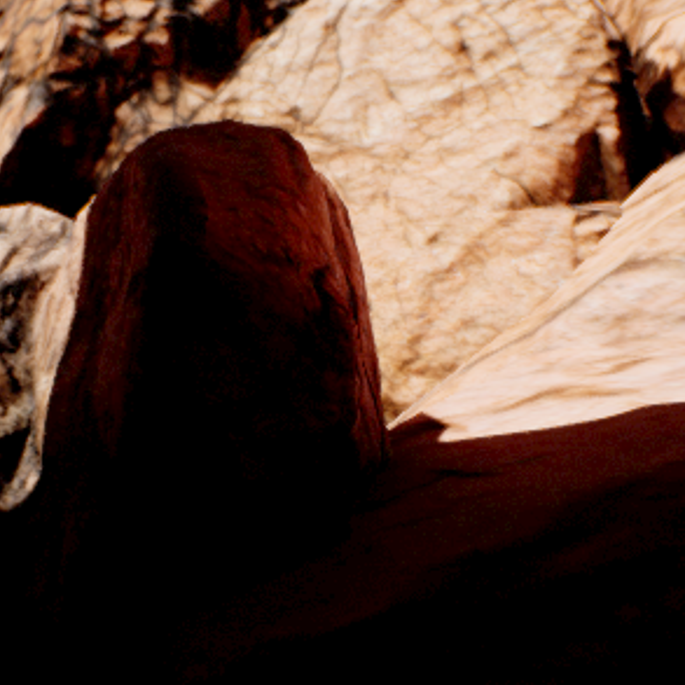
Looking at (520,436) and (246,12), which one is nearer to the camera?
(520,436)

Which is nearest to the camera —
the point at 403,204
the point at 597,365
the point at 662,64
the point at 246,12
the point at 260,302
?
the point at 260,302

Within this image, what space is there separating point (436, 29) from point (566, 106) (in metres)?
4.68

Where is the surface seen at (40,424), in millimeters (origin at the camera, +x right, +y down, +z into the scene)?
(-2941, 807, 6970)

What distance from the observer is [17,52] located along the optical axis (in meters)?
20.1

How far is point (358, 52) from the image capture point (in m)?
20.9

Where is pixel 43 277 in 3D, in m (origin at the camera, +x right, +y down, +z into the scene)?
(-3.42, -0.72, 8.35)

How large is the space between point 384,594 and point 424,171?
1390 centimetres

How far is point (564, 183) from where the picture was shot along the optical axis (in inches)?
659

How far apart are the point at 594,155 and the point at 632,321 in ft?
26.4

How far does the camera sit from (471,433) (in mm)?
7120

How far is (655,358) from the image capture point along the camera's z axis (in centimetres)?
851

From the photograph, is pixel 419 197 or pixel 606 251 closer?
pixel 606 251

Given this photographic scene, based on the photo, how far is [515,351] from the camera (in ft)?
35.7

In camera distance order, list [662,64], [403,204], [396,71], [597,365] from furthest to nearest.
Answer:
[396,71]
[662,64]
[403,204]
[597,365]

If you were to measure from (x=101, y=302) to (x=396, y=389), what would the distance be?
6.81 meters

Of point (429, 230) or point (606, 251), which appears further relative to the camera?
point (429, 230)

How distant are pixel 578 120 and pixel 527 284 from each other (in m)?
6.27

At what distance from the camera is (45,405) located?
6923 millimetres

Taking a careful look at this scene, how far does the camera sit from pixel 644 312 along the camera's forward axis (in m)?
10.7

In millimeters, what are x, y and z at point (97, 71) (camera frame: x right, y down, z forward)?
(-6215, -6665, 19159)

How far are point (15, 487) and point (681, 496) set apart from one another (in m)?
5.59

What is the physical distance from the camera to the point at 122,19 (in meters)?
20.0
